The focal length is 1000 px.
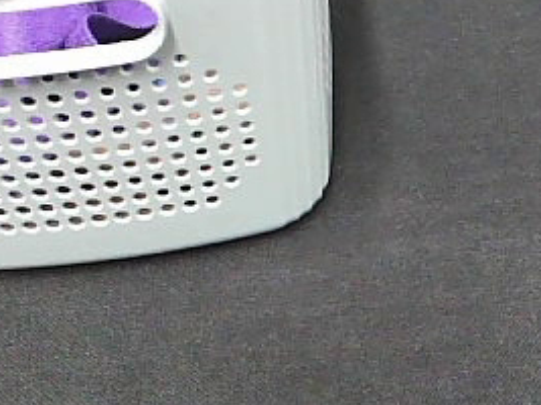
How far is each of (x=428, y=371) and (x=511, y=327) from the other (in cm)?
4.4

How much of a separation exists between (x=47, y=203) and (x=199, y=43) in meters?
0.108

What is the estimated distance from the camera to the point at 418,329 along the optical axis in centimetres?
43.2

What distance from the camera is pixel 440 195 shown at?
1.595 feet

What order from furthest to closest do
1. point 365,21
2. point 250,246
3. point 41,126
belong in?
point 365,21 > point 250,246 > point 41,126

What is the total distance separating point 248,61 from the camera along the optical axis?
1.286 feet

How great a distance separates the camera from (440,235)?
46.8 centimetres

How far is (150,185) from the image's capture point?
434 millimetres

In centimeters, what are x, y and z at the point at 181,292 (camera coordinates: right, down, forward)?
(-4.1, 4.2, 46.1)

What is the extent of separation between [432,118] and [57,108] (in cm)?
21.2

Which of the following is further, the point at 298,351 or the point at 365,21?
the point at 365,21

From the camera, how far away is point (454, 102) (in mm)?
531

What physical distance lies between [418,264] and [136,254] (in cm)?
13.1

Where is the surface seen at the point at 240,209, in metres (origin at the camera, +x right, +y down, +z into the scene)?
(-0.014, 0.003, 0.454)

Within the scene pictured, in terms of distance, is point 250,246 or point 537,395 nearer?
point 537,395

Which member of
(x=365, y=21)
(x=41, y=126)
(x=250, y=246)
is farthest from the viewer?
(x=365, y=21)

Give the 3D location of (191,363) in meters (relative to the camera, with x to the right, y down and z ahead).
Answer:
(-0.034, 0.070, 0.433)

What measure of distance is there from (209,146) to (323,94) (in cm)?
5.9

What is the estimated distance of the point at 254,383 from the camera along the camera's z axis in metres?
0.422

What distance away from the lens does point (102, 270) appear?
47.5 cm

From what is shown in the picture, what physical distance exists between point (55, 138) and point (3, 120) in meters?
0.021

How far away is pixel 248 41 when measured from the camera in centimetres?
38.3

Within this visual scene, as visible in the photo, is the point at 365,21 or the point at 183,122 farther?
the point at 365,21
